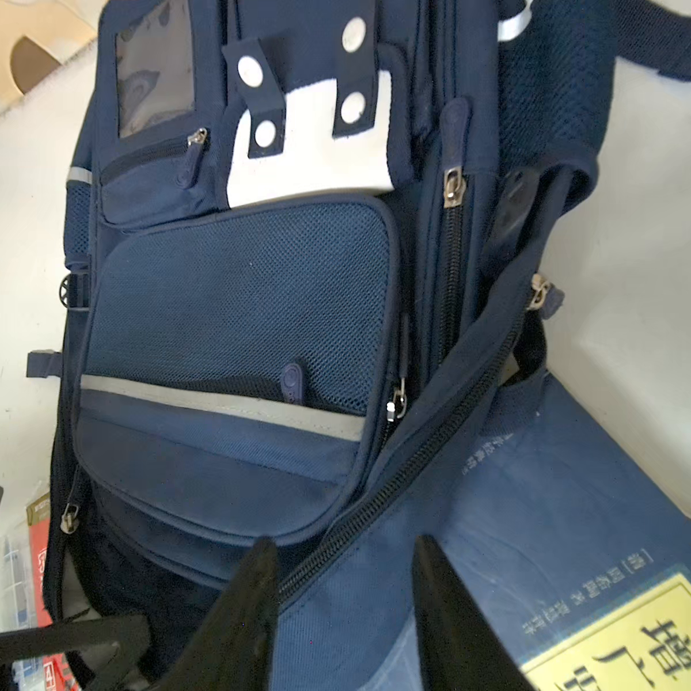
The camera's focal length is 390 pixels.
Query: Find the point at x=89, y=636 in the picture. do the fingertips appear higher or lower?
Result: higher
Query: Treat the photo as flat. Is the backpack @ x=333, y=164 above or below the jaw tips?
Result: above
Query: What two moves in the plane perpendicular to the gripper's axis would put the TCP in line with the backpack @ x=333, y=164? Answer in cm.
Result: 0.3 cm to the left and 7.5 cm up
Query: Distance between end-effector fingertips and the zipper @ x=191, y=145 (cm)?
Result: approx. 24.6 cm
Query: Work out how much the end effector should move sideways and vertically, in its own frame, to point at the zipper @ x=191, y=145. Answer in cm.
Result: 9.6 cm to the left and 8.2 cm up
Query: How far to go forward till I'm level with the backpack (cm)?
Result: approx. 14.9 cm
